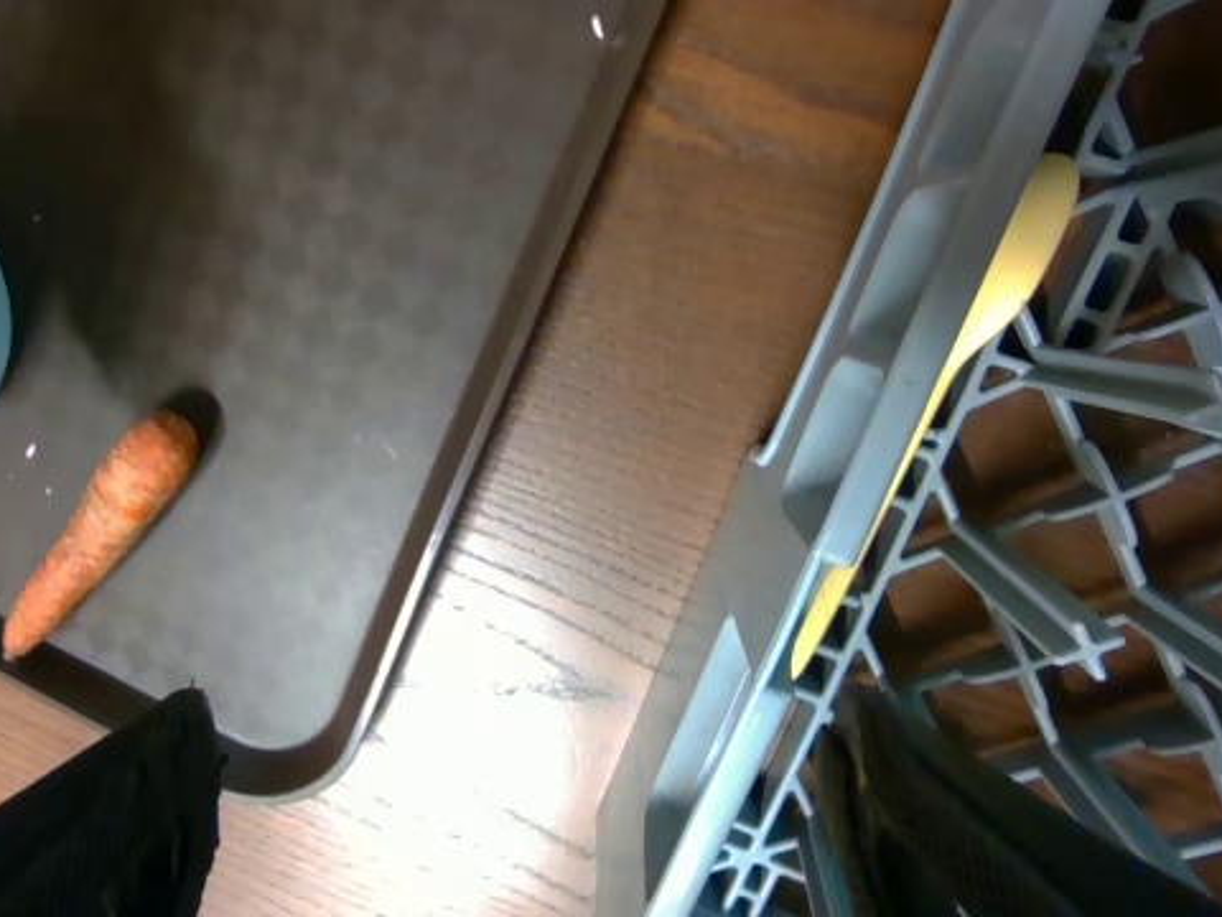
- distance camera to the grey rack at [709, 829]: 7.2in
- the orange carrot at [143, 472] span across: 0.8in
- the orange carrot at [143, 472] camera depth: 11.0in
